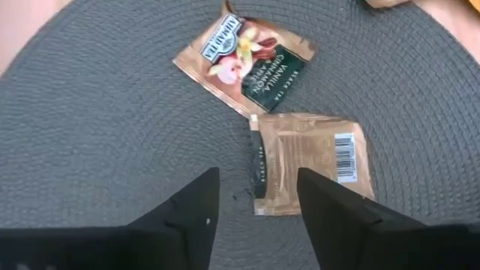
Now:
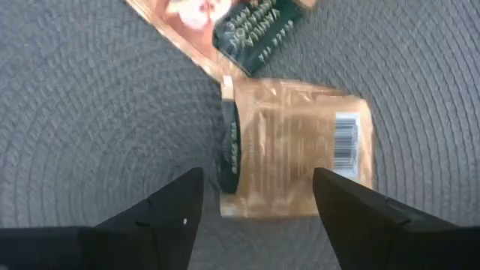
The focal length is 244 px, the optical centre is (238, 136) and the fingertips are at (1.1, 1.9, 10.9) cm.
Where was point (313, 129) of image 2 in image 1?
[319, 147]
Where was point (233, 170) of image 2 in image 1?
[262, 181]
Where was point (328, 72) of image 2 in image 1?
[328, 103]
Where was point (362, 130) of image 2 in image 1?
[357, 146]
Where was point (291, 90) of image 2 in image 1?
[300, 120]
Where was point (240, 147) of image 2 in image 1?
[266, 164]
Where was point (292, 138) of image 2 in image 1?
[304, 155]
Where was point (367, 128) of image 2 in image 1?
[361, 144]
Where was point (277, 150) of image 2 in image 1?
[293, 164]
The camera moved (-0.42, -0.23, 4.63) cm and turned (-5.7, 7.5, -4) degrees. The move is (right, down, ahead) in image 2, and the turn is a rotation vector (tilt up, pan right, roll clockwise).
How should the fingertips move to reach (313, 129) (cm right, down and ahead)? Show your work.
Same point in image 1: (319, 147)
Lens distortion: small
Without the rotation = (319, 147) rotated by (5.7, -7.5, 4) degrees = (285, 127)
Shift in x = 285 - 313 = -28 px
Pixels from centre = 285 - 238 = 47 px
Depth = (focal length * move right - pixels from centre * move ahead) / shift = (244 * (-0.42) - 47 * 4.63) / (-28) = (-102.48 - 217.61) / (-28) = -320.09 / (-28) = 11.4 cm
Right of the camera = (x - centre x) * depth / focal length = (313 - 238) * 11.4 / 244 = 3.5 cm
Down from the camera = (y - centre y) * depth / focal length = (129 - 136) * 11.4 / 244 = -0.3 cm
From the fingertips = (right, down, depth) - fingertips = (3.5, -0.3, 11.4) - (1.1, 1.9, 10.9) = (2.4, -2.2, 0.5) cm
Is that point where the fingertips would close? no
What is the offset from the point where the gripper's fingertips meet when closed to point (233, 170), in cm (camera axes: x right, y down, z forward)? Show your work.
Same point in image 1: (262, 181)
Lens distortion: small
Without the rotation = (262, 181) rotated by (5.7, -7.5, 4) degrees = (228, 157)
Shift in y = 157 - 170 = -13 px
Pixels from centre = 157 - 136 = 21 px
Depth = (focal length * move down - pixels from centre * move ahead) / shift = (244 * (-0.23) - 21 * 4.63) / (-13) = (-56.12 - 97.23) / (-13) = -153.35 / (-13) = 11.8 cm
Right of the camera = (x - centre x) * depth / focal length = (233 - 238) * 11.8 / 244 = -0.2 cm
Down from the camera = (y - centre y) * depth / focal length = (170 - 136) * 11.8 / 244 = 1.6 cm
From the fingertips = (right, down, depth) - fingertips = (-0.2, 1.6, 11.8) - (1.1, 1.9, 10.9) = (-1.3, -0.3, 0.9) cm
Is that point where the fingertips would close? maybe
